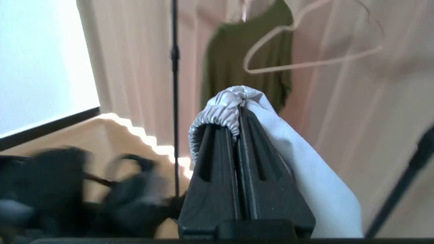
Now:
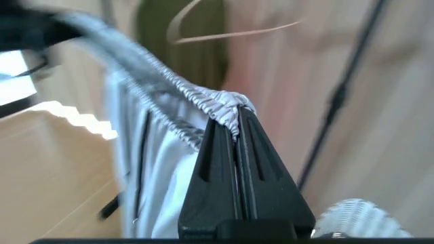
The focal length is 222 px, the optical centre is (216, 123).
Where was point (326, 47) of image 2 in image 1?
[407, 74]
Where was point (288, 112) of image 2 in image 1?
[353, 142]
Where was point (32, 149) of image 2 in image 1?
[92, 155]
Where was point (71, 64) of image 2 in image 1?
[133, 80]
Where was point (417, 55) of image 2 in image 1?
out of view
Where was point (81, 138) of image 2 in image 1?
[133, 148]
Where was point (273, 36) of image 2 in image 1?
[341, 60]
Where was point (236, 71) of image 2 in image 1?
[295, 95]
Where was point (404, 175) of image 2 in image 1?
out of view
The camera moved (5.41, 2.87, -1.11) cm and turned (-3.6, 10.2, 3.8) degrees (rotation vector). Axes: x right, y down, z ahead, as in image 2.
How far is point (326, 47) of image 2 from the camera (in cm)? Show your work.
Same point in image 1: (407, 74)
Lens distortion: small
Corrected for the turn = (407, 74) rotated by (3.6, -10.2, -3.8) degrees = (346, 56)
Shift in x = 346 - 326 = 20 px
Pixels from centre = 346 - 216 = 130 px
Depth = (focal length × move right - pixels from centre × move ahead) / shift = (222 × 5.41 - 130 × (-1.11)) / 20 = (1201.02 - (-144.3)) / 20 = 1345.32 / 20 = 67.3 cm
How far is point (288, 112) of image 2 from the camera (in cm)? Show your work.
Same point in image 1: (353, 142)
Lens distortion: small
Corrected for the turn = (353, 142) rotated by (3.6, -10.2, -3.8) degrees = (304, 120)
Shift in x = 304 - 288 = 16 px
Pixels from centre = 304 - 216 = 88 px
Depth = (focal length × move right - pixels from centre × move ahead) / shift = (222 × 5.41 - 88 × (-1.11)) / 16 = (1201.02 - (-97.68)) / 16 = 1298.7 / 16 = 81.2 cm
